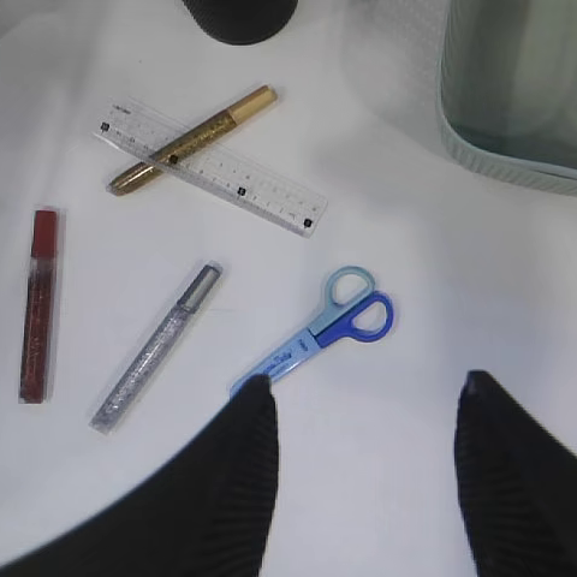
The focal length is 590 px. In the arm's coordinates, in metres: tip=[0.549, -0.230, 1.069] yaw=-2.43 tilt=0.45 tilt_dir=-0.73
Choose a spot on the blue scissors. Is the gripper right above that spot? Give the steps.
Blue scissors: at (317, 333)
Going straight down, the gripper lands at: (380, 312)
Offset right in the picture ≈ -0.041 m
Offset up in the picture ≈ -0.014 m
Picture right, in the arm's axes = (cos(yaw), sin(yaw)) = (cos(-2.43), sin(-2.43)) = (-0.757, -0.653)
Picture up, in the arm's axes = (-sin(yaw), cos(yaw)) = (0.653, -0.757)
Move = offset right · picture right + offset up · picture up = -0.041 · (-0.757, -0.653) + (-0.014) · (0.653, -0.757) = (0.022, 0.037) m
New position = tip + move = (0.549, -0.230) + (0.022, 0.037) = (0.571, -0.193) m
Length of the move = √(0.022² + 0.037²) = 0.043 m
Lined up (within 0.02 m)? 0.043 ≥ 0.02, so no
